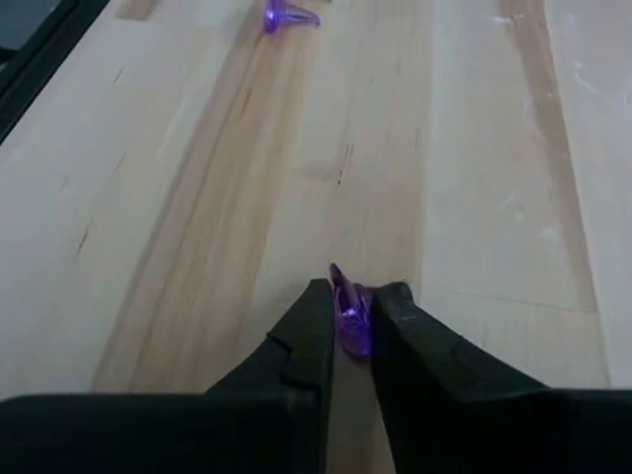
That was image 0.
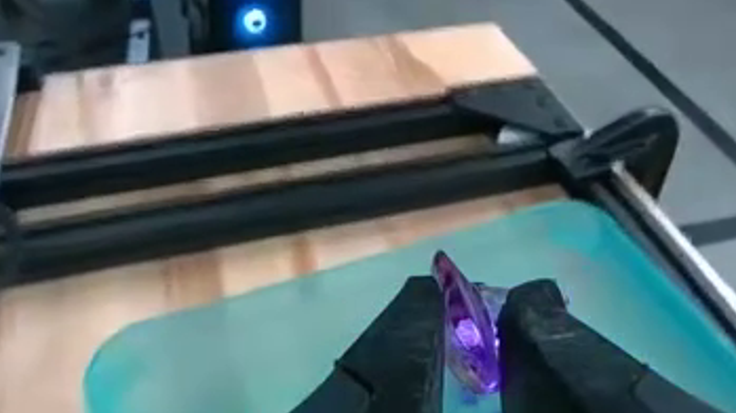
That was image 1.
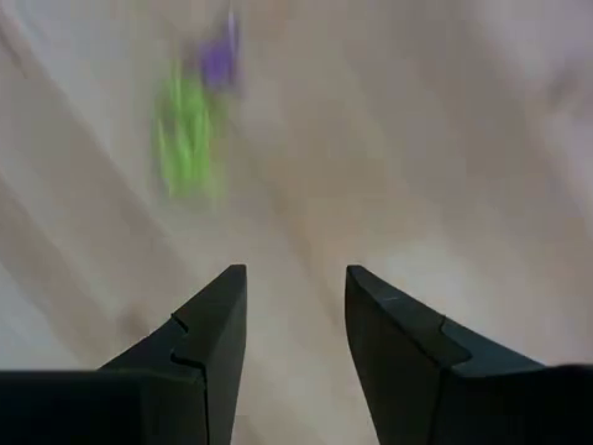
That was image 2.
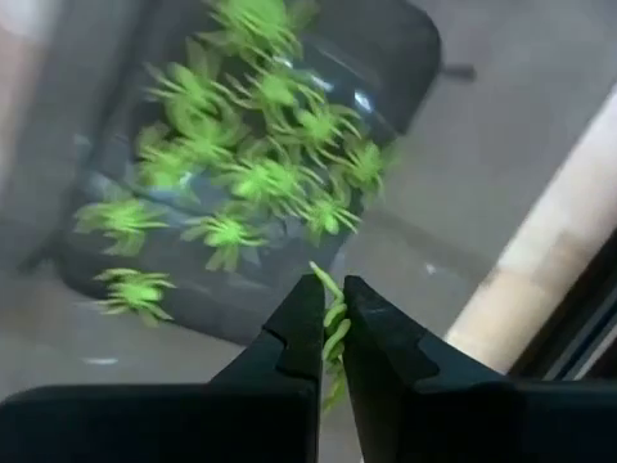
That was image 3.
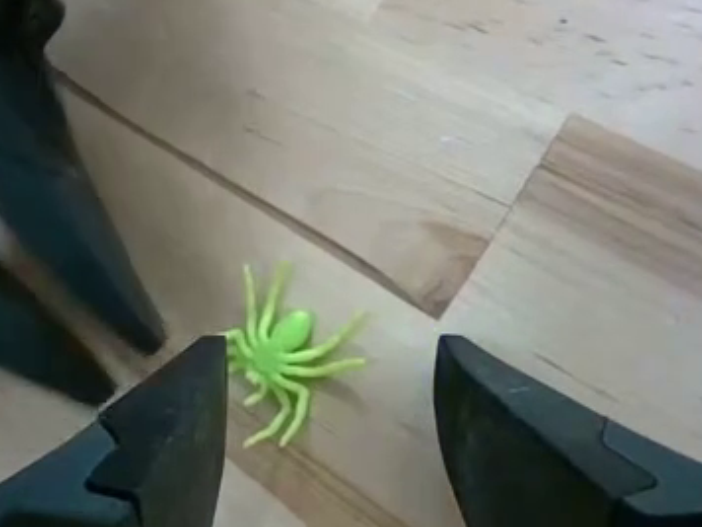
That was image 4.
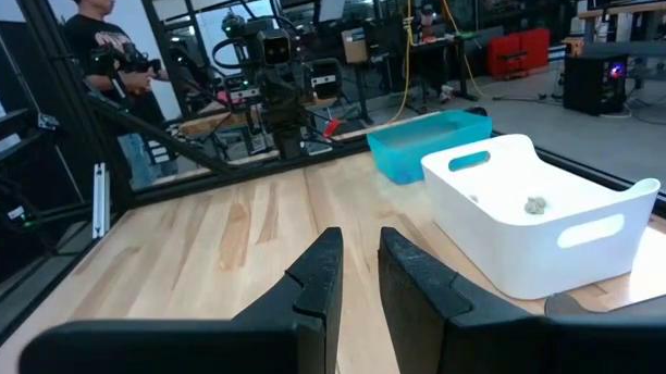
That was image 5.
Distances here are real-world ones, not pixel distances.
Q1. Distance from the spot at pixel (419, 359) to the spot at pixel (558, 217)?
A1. About 0.247 meters, straight-line.

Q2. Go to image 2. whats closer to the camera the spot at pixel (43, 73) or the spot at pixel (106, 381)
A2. the spot at pixel (106, 381)

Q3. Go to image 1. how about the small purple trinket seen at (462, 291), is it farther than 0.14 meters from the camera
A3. No.

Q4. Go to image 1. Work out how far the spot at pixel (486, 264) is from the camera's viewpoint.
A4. Its depth is about 0.266 meters.

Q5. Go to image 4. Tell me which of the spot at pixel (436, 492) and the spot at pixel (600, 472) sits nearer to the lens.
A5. Pretty sure it's the spot at pixel (600, 472).

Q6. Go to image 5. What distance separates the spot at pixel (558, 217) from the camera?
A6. Maybe 0.266 meters.

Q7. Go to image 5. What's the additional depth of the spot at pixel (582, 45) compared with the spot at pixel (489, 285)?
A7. The spot at pixel (582, 45) is farther by 2.412 meters.

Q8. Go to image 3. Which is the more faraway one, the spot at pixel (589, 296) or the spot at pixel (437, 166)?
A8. The farther one is the spot at pixel (589, 296).

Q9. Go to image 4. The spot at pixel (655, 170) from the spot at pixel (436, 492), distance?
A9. Around 0.065 meters.

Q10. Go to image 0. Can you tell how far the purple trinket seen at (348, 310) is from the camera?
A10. That's 0.105 meters.

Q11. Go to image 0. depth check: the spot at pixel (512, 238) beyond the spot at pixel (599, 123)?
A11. No.

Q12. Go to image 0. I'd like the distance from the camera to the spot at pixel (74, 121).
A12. The depth is 0.144 meters.

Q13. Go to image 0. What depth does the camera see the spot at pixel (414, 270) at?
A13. That's 0.115 meters.

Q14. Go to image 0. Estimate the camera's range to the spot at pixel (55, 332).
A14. It's 0.107 meters away.

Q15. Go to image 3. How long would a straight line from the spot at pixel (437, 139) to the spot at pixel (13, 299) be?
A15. I get 0.207 meters.

